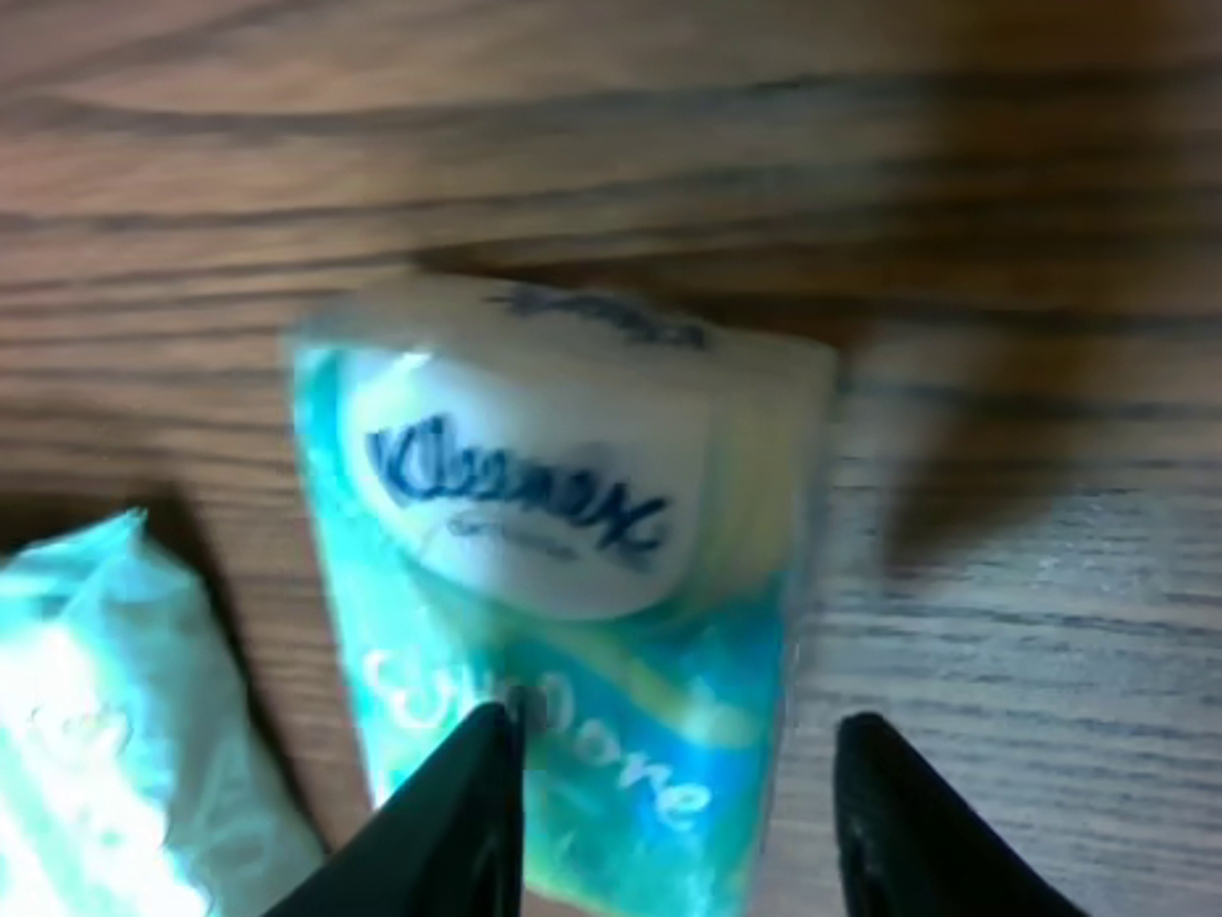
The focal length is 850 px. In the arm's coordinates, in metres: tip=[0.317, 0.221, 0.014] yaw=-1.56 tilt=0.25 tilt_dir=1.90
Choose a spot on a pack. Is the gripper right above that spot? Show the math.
Pack: at (558, 576)
Spot straight below the gripper: (705, 751)
Error right in the image ~ -0.015 m
Error up in the image ~ 0.023 m
Image right, in the arm's axes = (cos(yaw), sin(yaw)) = (cos(-1.56), sin(-1.56)) = (0.011, -1.000)
Image up, in the arm's axes = (-sin(yaw), cos(yaw)) = (1.000, 0.011)
Move = error right * image right + error up * image up = -0.015 * (0.011, -1.000) + 0.023 * (1.000, 0.011) = (0.023, 0.015) m
New position = tip + move = (0.317, 0.221) + (0.023, 0.015) = (0.340, 0.236) m
Length of the move = sqrt(0.023**2 + 0.015**2) = 0.027 m
Lined up (within 0.02 m)? 0.027 >= 0.02, so no
